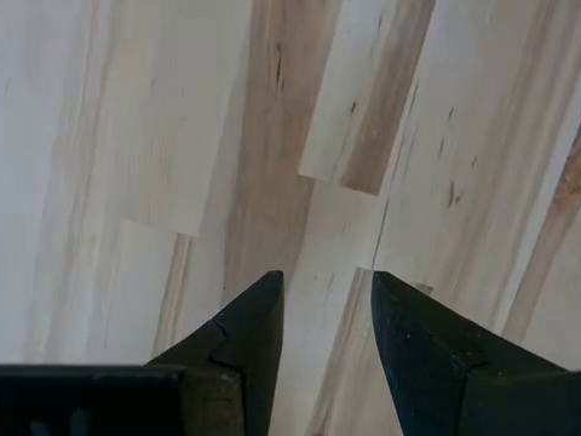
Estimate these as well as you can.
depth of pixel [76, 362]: 23.2 centimeters
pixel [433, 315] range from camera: 7.7 centimeters
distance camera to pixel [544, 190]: 20.3 centimeters
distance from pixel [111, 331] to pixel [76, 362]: 3.1 centimeters
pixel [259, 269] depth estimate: 21.8 centimeters
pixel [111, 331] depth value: 22.8 centimeters
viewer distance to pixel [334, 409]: 22.7 centimeters
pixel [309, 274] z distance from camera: 21.6 centimeters
